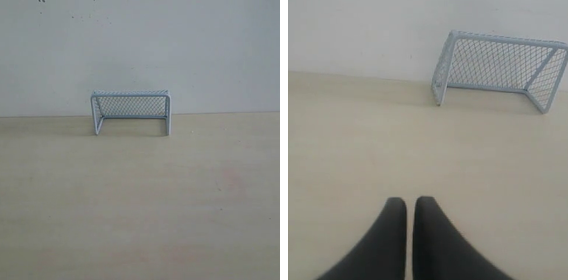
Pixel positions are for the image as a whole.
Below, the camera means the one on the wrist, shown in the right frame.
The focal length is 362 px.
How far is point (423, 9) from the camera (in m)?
0.622
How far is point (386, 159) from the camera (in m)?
0.462
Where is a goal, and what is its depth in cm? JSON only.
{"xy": [498, 69], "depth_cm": 68.5}
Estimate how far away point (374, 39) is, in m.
0.641
